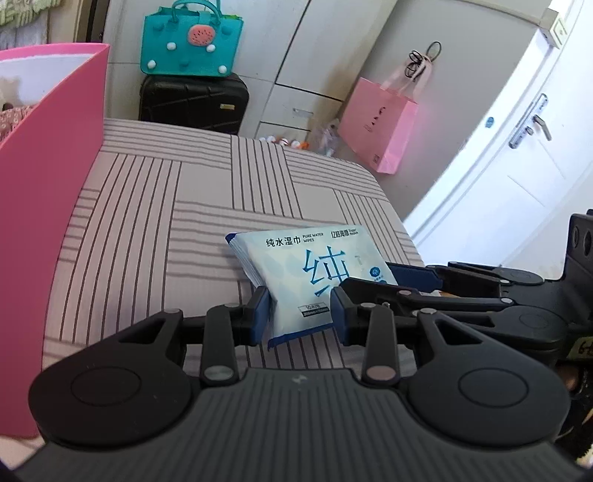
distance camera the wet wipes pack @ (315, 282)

Somewhere near 18.1 cm.

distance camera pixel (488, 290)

Somewhere near 15.8 cm.

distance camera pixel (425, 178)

Somewhere near 75.9 cm.

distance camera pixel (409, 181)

Somewhere near 81.6 cm.

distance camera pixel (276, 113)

Somewhere near 110.9 cm.

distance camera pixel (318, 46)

Somewhere near 91.2 cm.

